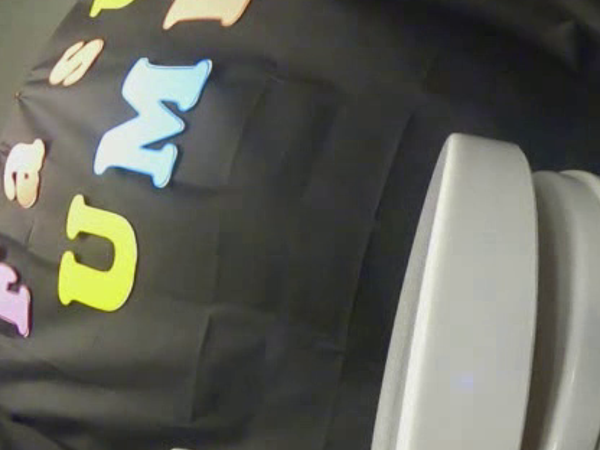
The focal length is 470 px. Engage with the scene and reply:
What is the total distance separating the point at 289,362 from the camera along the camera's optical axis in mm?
1092

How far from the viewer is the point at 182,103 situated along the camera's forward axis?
3.894 ft

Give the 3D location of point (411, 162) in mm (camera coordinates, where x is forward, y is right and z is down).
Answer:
(982, 226, -152)

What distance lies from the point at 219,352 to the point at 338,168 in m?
0.572

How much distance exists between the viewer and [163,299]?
3.948 feet

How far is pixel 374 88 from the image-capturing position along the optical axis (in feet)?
3.317

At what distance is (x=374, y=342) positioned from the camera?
1024 millimetres

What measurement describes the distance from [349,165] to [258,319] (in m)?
0.446

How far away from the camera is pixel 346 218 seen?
3.379ft

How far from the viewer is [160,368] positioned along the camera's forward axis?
3.971ft

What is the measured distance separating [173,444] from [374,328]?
0.722 metres

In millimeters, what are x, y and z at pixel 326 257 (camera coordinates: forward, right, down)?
(1048, 60, 81)

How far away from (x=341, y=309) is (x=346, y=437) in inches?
14.70

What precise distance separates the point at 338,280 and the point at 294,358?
0.240 m

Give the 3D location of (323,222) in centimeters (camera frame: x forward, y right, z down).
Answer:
(104.8, 5.2, -0.4)

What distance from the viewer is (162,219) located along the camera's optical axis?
1.202m

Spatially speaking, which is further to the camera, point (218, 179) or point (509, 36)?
point (218, 179)

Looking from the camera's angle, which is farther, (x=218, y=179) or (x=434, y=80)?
(x=218, y=179)

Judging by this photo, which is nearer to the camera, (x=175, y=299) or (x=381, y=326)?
(x=381, y=326)

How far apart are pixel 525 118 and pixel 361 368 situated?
73.2 centimetres

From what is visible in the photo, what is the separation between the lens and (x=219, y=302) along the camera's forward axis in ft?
3.753
